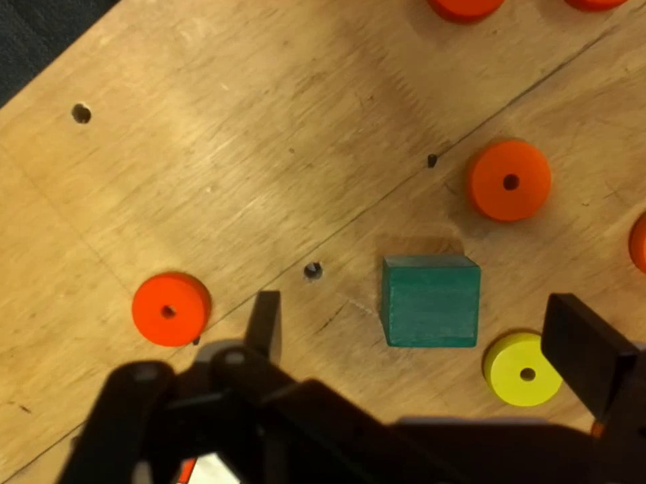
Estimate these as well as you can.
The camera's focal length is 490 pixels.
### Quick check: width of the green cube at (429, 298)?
I'd say 1.7 in.

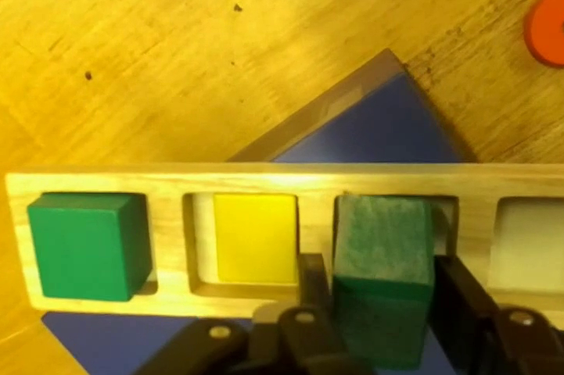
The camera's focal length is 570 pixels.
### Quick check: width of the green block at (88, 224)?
I'd say 1.4 in.

